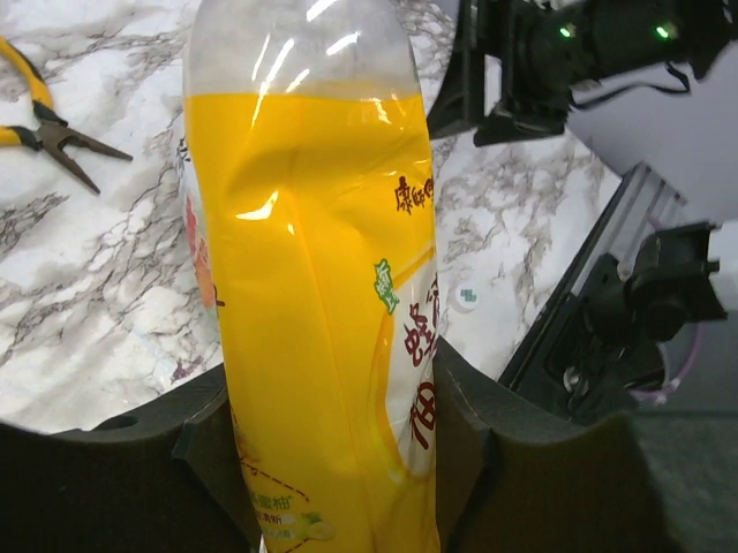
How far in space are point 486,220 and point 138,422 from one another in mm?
484

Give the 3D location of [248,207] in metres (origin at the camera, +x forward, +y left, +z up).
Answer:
(0.074, 0.020, 0.012)

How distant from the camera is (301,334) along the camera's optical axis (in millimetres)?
78

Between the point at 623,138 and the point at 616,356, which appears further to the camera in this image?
the point at 623,138

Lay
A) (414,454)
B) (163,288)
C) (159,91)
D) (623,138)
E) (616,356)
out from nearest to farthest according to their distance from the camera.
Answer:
(414,454)
(163,288)
(159,91)
(616,356)
(623,138)

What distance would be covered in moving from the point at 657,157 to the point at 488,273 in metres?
0.378

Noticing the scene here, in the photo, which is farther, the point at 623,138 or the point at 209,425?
the point at 623,138

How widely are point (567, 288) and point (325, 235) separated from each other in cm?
50.1

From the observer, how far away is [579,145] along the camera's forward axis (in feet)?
2.107

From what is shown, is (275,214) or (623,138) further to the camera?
(623,138)

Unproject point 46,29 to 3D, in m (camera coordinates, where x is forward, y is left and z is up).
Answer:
(0.411, 0.299, 0.232)

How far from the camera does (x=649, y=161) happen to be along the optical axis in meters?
0.664

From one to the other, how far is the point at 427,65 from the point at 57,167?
441mm

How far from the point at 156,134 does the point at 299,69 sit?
0.397 m

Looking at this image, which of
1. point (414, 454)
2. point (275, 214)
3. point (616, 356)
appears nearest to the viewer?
point (275, 214)

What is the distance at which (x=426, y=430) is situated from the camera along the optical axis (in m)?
0.098

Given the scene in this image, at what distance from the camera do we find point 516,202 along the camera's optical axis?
54.7cm

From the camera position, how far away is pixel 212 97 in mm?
72

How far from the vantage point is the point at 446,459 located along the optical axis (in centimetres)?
8.9

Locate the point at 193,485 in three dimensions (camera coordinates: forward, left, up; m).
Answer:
(0.070, 0.028, -0.032)

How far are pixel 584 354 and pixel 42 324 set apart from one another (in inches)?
19.42

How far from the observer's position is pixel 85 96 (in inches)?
15.70

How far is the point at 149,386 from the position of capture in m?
0.329
